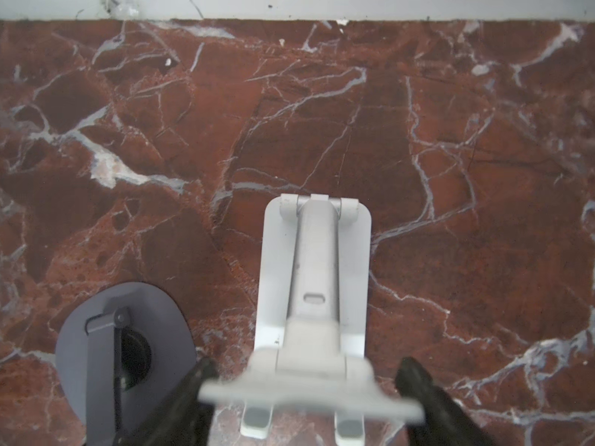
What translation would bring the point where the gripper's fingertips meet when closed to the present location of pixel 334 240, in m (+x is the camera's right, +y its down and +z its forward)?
(0.017, -0.043, 0.030)

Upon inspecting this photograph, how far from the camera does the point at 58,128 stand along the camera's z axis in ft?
0.574

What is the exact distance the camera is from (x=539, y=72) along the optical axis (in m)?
0.175

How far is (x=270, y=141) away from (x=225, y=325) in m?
0.117

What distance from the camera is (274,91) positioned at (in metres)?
0.176

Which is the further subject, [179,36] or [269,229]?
[179,36]

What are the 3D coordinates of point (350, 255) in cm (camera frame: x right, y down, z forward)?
(3.3, 1.9, 15.8)

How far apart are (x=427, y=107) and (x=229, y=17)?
6.08 inches

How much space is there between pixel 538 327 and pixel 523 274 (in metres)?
0.033

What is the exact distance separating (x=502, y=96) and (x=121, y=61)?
26.8 cm

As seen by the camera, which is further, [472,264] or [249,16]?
[249,16]

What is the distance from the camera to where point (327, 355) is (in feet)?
0.284

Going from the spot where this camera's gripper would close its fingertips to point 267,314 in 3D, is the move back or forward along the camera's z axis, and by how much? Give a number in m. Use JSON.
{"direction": "forward", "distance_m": 0.061}

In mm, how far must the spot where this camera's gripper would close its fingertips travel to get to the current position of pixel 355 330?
72

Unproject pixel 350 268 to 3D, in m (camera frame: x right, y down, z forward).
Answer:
(0.033, 0.027, 0.158)

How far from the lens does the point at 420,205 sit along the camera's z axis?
0.550 ft

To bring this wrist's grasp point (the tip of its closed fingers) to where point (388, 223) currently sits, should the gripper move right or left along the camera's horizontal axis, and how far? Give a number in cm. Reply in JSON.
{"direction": "right", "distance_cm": 5.9}

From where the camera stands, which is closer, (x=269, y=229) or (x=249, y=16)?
(x=269, y=229)

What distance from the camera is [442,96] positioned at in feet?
0.572

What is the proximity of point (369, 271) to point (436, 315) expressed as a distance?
2.00 inches

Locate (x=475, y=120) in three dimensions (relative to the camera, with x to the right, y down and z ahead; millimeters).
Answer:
(124, -66, 173)

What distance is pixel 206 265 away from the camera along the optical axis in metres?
0.165

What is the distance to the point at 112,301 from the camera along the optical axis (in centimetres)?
16.2

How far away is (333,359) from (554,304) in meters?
0.174

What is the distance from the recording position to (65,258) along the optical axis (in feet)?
0.547
